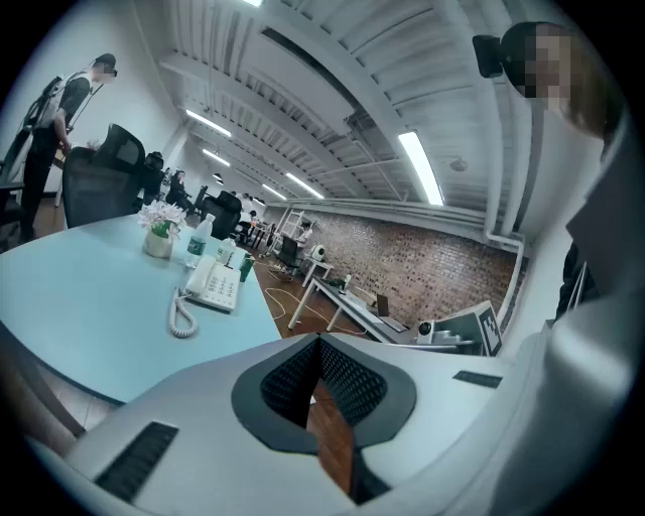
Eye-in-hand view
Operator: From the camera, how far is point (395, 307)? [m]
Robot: 2.53 metres
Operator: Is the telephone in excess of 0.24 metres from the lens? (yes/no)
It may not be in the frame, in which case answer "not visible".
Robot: Yes
